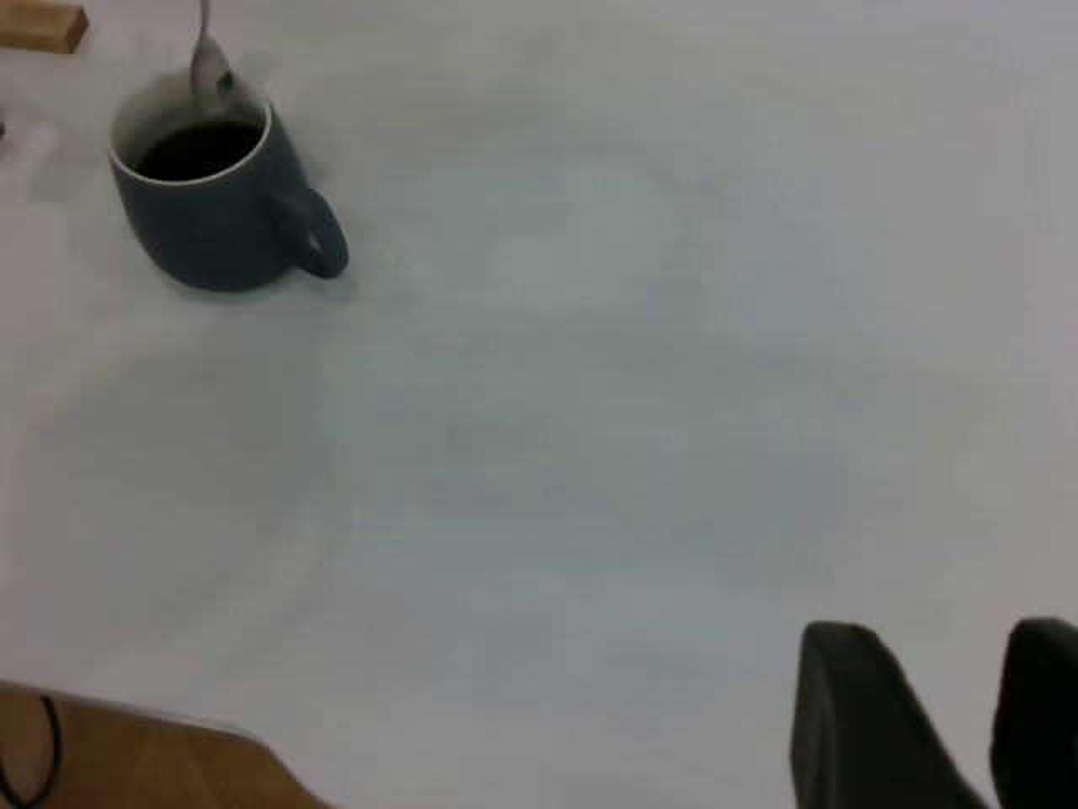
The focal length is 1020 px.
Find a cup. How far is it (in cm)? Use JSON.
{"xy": [226, 231], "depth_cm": 53.9}
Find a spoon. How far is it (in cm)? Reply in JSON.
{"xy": [211, 75], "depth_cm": 55.1}
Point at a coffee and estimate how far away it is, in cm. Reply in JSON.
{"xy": [199, 150], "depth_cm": 57.3}
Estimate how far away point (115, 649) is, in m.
0.473
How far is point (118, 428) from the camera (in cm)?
53.1
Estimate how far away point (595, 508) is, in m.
0.513
